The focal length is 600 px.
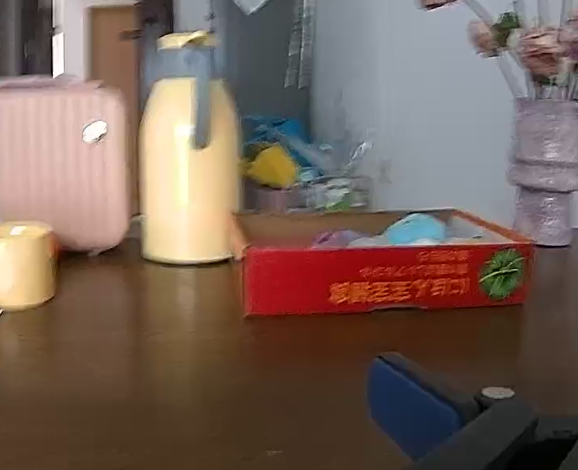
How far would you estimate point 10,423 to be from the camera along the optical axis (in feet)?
1.188

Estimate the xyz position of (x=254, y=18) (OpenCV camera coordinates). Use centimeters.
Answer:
(-16.9, -124.8, 330.8)

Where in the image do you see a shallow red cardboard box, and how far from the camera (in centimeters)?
[388, 284], 61.4 centimeters

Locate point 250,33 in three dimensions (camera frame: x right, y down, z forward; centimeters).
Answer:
(-19.6, -116.0, 332.6)

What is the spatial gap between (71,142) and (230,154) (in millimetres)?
221

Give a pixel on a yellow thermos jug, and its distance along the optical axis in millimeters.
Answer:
(188, 156), 774 millimeters

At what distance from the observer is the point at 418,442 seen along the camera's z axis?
0.378ft

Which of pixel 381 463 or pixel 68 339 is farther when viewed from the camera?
pixel 68 339

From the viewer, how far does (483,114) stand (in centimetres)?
157.4

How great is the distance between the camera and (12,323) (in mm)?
552

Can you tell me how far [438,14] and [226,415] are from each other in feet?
5.531

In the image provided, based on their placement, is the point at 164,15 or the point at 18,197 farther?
the point at 164,15

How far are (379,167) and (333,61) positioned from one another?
82.7cm

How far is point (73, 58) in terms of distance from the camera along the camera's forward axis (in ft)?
16.302

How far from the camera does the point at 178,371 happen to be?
0.473 metres

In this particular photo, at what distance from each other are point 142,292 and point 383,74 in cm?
188.4

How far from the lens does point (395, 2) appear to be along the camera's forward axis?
6.982 ft

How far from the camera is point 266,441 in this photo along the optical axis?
1.220ft
